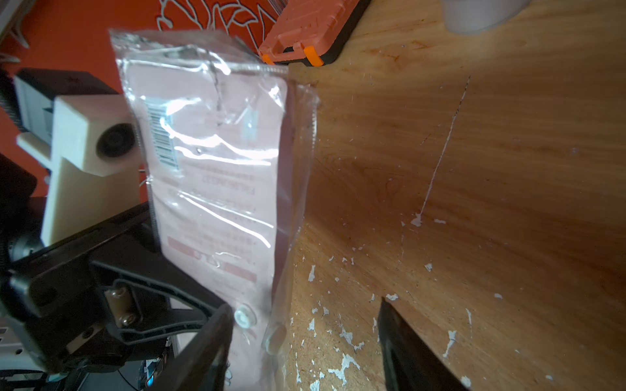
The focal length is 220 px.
distance from camera to point (362, 285) (m) = 0.238
relative depth point (406, 229) wrt point (551, 324) (m) = 0.083
dist point (406, 229) to point (362, 285) (m) = 0.074
camera distance difference point (177, 227) vs point (178, 117) (m) = 0.027
point (404, 95) or point (258, 289) in front = point (258, 289)
line length point (178, 117) to point (551, 324) (m) = 0.255
dist point (177, 227) to point (404, 95) (m) = 0.314
